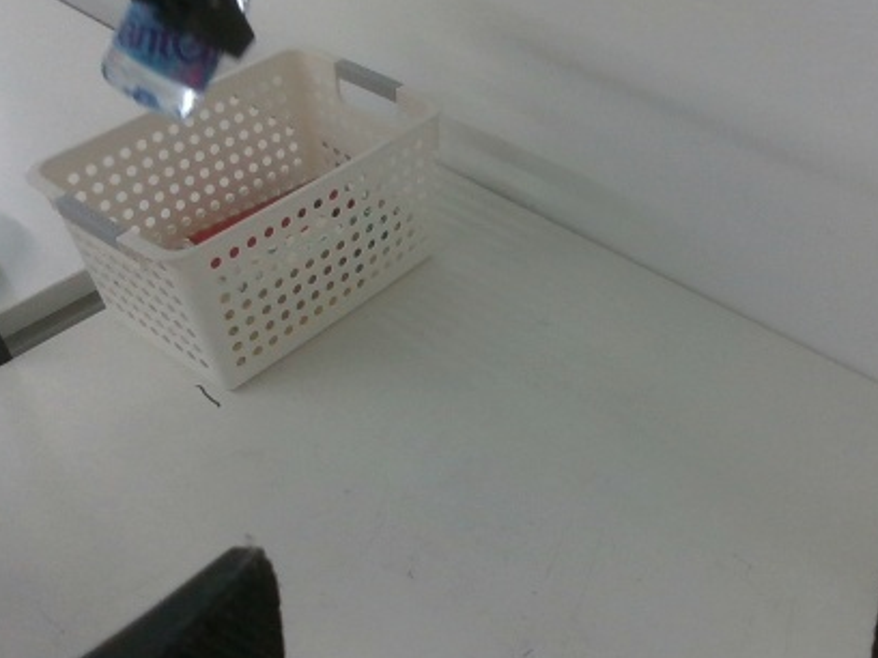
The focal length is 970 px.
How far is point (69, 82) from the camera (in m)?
1.098
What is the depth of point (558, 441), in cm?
72.3
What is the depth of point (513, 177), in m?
0.939
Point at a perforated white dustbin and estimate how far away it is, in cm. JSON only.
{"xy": [248, 222], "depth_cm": 66.2}
